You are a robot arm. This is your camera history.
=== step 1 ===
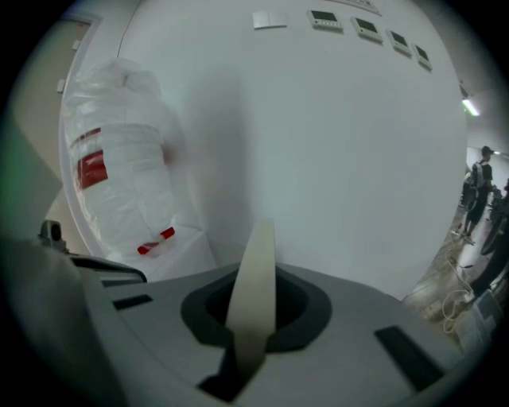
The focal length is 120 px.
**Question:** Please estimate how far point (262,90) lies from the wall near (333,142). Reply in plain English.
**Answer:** The Euclidean distance from point (262,90) to the wall near (333,142) measures 19.7 centimetres.

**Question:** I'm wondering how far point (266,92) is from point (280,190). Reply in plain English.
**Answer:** In the real scene, point (280,190) and point (266,92) are separated by 23.3 centimetres, point to point.

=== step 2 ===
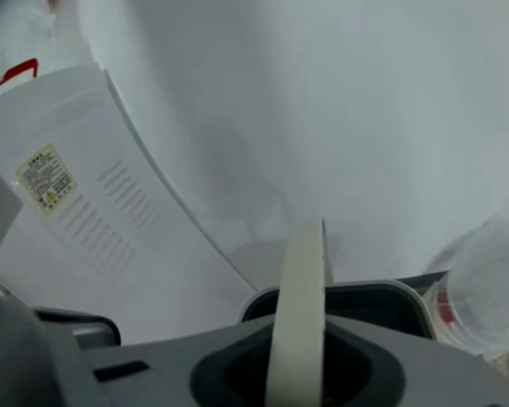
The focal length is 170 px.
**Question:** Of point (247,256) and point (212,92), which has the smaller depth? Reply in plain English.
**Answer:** Of point (247,256) and point (212,92), nearest the camera position is point (212,92).

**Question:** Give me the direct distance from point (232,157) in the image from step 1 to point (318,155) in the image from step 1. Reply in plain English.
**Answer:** The real-world distance between point (232,157) in the image from step 1 and point (318,155) in the image from step 1 is approximately 20.0 centimetres.

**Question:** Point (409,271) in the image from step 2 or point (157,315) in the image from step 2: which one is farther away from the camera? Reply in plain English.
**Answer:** Looking at point (409,271) in the image from step 2 and point (157,315) in the image from step 2, the one further back is point (409,271) in the image from step 2.

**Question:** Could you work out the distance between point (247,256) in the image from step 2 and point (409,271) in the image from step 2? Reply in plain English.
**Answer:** In the real scene, point (247,256) in the image from step 2 and point (409,271) in the image from step 2 are separated by 50.1 centimetres, point to point.

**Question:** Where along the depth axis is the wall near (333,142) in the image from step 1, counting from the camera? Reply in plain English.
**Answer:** The distance from the camera to the wall near (333,142) in the image from step 1 is 22.4 centimetres.

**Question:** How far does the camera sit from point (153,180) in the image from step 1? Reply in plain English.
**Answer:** The distance between the lens and point (153,180) in the image from step 1 is 22.5 centimetres.

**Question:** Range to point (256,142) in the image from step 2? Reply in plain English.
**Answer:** Measured from the camera, point (256,142) in the image from step 2 is 25.2 centimetres away.

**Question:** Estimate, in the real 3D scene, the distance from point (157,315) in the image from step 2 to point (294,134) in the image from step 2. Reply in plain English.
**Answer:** Point (157,315) in the image from step 2 and point (294,134) in the image from step 2 sit about 37.9 centimetres from each other.

